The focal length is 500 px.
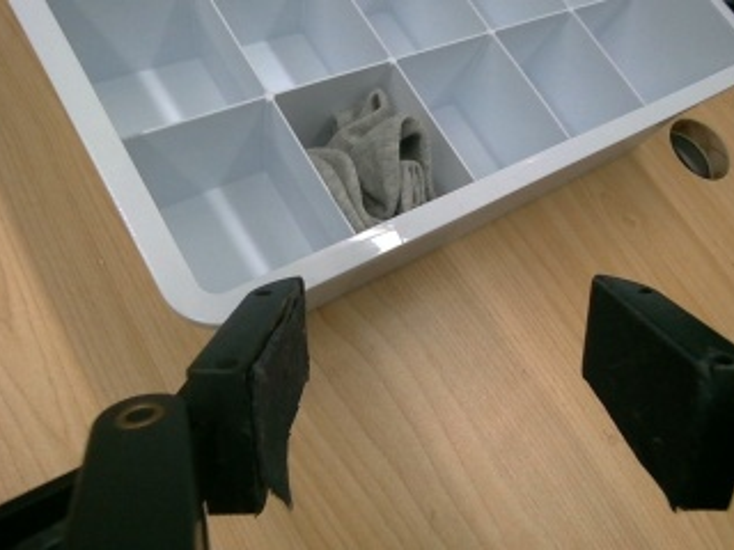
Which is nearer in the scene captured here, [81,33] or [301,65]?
[81,33]

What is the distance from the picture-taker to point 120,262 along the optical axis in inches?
8.64

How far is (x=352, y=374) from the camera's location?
223 mm

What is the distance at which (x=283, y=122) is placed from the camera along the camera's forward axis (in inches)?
7.72

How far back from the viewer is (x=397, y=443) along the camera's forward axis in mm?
216

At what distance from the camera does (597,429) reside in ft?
0.779

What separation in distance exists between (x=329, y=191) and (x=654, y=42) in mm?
228

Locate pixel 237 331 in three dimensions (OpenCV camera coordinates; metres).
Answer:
(-0.020, 0.009, 0.080)

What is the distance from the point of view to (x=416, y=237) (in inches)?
6.35

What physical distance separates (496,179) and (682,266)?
0.183 metres

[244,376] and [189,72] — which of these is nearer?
[244,376]

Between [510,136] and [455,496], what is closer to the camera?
[455,496]

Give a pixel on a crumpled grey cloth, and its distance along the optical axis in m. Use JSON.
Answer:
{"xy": [372, 161], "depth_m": 0.199}

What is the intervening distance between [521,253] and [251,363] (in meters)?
0.219

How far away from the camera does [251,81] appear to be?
20.8 centimetres

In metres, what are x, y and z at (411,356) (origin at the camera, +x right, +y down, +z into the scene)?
(0.021, 0.038, 0.231)

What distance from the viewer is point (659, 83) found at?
11.16 inches

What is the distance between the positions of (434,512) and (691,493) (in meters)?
0.158
